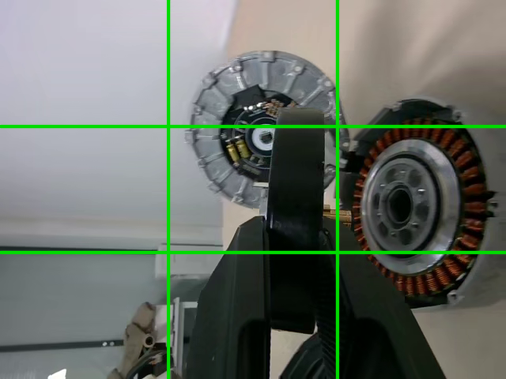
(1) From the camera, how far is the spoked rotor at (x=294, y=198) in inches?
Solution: 3 inches
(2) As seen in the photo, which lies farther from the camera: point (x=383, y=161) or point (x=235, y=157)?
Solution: point (x=235, y=157)
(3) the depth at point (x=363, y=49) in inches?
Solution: 8 inches
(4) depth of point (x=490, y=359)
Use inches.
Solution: 5 inches
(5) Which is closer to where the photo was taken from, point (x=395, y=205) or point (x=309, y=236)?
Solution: point (x=309, y=236)
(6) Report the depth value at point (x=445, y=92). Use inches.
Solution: 6 inches
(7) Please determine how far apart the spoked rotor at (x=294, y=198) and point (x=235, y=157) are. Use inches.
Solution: 4 inches
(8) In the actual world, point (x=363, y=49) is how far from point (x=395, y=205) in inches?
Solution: 5 inches
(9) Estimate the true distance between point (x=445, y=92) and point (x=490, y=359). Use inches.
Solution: 5 inches
